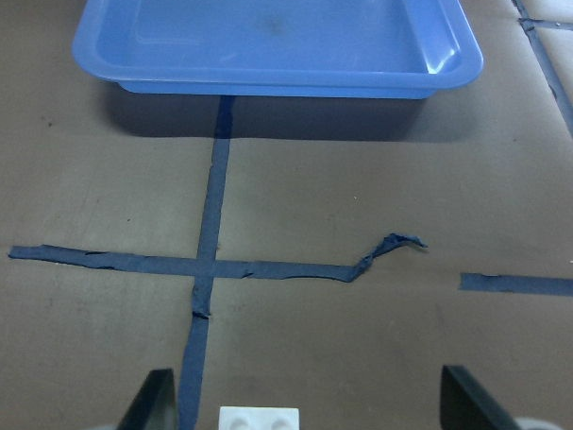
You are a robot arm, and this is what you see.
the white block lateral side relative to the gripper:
left
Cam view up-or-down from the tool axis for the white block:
down
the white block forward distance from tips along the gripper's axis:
0.9 cm
